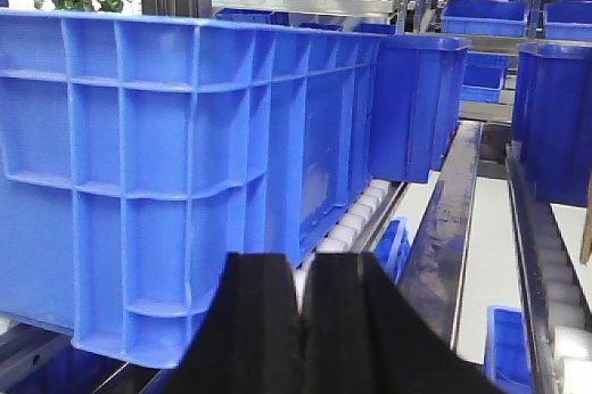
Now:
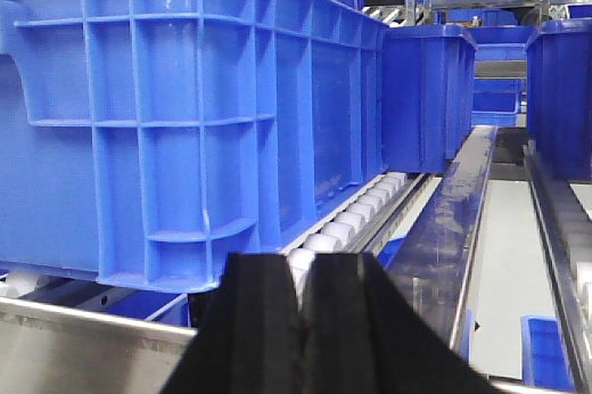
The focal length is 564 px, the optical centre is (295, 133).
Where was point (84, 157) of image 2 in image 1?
[63, 214]
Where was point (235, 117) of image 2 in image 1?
[224, 182]
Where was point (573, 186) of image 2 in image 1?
[553, 208]
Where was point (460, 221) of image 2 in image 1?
[444, 280]
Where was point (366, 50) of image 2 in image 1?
[360, 67]
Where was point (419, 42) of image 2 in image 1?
[414, 53]
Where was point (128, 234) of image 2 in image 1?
[106, 297]
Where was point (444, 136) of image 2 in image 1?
[431, 147]
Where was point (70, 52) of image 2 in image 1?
[51, 105]
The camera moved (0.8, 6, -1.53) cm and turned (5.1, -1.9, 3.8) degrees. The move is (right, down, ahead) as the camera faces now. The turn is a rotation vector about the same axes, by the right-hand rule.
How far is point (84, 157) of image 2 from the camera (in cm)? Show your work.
Match in image 1: (63, 214)
Lens distortion: small
With the camera's turn undone = (63, 214) rotated by (-5.1, 1.9, -3.8) degrees = (88, 279)
Shift in y = 279 - 157 = 122 px
Pixels from centre = 279 - 133 = 146 px
Depth = (focal length * move down - pixels from centre * move ahead) / shift = (564 * 6 - 146 * (-1.53)) / 122 = (3384 - (-223.38)) / 122 = 3607.38 / 122 = 29.6 cm
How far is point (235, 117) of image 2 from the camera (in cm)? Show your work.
Match in image 1: (224, 182)
Lens distortion: small
With the camera's turn undone = (224, 182) rotated by (-5.1, 1.9, -3.8) degrees = (247, 237)
Shift in y = 237 - 117 = 120 px
Pixels from centre = 237 - 133 = 104 px
Depth = (focal length * move down - pixels from centre * move ahead) / shift = (564 * 6 - 104 * (-1.53)) / 120 = (3384 - (-159.12)) / 120 = 3543.12 / 120 = 29.5 cm
